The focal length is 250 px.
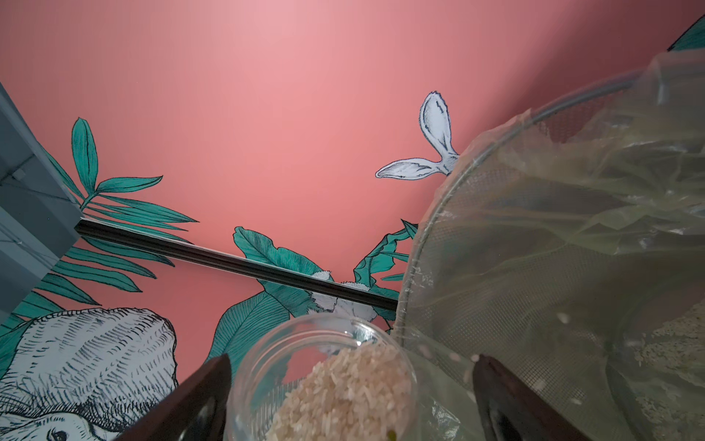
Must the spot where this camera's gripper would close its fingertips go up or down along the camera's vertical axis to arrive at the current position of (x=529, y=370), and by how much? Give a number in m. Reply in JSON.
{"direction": "down", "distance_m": 0.092}

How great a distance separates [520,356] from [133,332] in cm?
78.1

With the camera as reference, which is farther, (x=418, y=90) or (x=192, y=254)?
(x=192, y=254)

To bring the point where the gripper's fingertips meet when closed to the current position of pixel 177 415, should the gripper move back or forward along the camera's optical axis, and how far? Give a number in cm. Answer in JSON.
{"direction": "back", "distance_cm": 2.9}

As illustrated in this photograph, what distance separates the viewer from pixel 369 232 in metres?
0.60

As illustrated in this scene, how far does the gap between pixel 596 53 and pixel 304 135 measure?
1.314ft

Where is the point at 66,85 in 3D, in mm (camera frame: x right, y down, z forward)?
(-466, -217, 406)

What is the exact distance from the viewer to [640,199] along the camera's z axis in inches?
6.48

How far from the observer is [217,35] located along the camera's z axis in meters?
0.33

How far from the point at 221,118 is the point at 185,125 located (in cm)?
7.4

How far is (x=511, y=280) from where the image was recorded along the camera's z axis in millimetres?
252

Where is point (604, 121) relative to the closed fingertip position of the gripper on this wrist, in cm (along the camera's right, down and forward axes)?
(13.7, -10.4, 3.8)

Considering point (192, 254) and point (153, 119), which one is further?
point (192, 254)

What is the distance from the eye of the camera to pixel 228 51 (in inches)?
13.65

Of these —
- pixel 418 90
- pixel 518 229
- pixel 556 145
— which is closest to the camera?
pixel 556 145

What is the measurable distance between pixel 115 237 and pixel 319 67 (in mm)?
712

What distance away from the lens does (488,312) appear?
25.7 cm

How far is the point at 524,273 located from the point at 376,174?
0.29 metres

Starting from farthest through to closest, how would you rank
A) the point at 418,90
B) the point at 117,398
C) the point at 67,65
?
1. the point at 117,398
2. the point at 67,65
3. the point at 418,90

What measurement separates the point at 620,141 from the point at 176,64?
1.640ft

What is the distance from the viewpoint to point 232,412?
4.09 inches

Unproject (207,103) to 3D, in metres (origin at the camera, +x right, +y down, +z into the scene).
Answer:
(-0.233, -0.188, 0.405)

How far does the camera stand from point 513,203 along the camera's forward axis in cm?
20.5

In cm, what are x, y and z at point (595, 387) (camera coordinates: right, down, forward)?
(28.2, 17.2, 28.2)

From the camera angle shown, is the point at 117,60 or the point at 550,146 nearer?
the point at 550,146

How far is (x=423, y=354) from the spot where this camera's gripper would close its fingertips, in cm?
17.1

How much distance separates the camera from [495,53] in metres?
0.31
